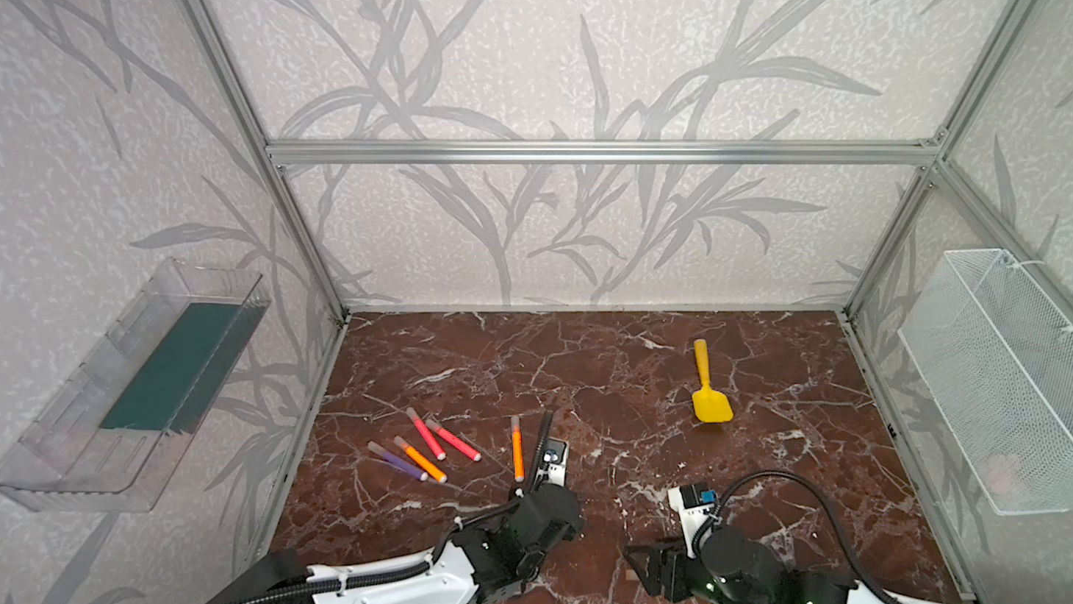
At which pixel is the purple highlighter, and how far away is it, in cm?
(375, 449), 100.1 cm
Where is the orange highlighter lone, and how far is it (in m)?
(439, 475), 0.965 m
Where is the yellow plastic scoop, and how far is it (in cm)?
(711, 405), 106.0 cm
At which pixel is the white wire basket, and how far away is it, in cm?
(1029, 441), 78.1 cm
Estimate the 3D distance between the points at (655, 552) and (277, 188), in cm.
90.9
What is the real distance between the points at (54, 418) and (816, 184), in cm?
120.9
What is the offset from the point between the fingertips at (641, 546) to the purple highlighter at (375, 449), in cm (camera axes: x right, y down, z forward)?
-46.4, -10.5, 21.4
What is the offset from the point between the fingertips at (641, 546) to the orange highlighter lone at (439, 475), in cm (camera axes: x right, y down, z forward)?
-33.7, -6.4, 17.7
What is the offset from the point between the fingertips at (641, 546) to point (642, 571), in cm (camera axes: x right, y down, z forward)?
-0.5, 1.3, -5.8
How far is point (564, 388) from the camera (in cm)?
110.5
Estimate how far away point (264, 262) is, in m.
1.001
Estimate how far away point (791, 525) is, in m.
0.920
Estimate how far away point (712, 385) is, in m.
1.102
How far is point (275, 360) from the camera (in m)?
1.038
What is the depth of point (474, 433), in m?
1.031
